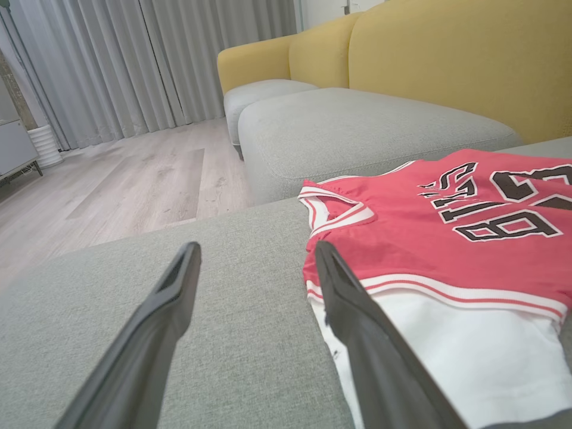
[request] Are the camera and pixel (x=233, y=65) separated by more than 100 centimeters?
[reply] Yes
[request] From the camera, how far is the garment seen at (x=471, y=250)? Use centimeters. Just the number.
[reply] 23.9
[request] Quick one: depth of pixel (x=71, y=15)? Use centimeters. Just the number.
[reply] 263.3
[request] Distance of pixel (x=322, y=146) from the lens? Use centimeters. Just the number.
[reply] 64.2
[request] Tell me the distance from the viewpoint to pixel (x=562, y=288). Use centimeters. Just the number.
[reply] 18.8
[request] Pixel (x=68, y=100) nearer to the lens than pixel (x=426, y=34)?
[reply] No
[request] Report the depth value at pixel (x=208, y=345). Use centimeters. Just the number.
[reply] 19.2
